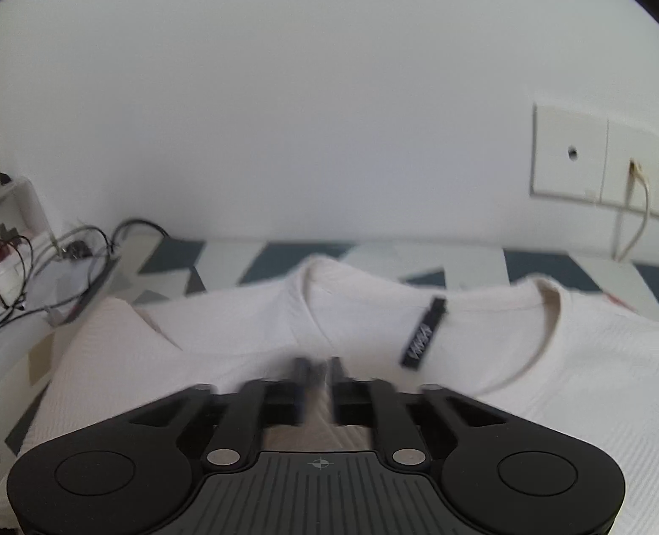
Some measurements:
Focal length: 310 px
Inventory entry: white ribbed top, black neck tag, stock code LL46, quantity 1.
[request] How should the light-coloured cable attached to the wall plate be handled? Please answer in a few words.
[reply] Gently, without tugging on it.
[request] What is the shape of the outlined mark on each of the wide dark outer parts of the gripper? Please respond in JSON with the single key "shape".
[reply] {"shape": "circle"}
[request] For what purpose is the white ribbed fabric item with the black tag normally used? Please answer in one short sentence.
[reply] It is normally worn as clothing on the upper body.
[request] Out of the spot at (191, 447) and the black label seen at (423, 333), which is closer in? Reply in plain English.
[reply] The closer one is the spot at (191, 447).
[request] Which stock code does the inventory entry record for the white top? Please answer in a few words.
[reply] Stock code LL46.
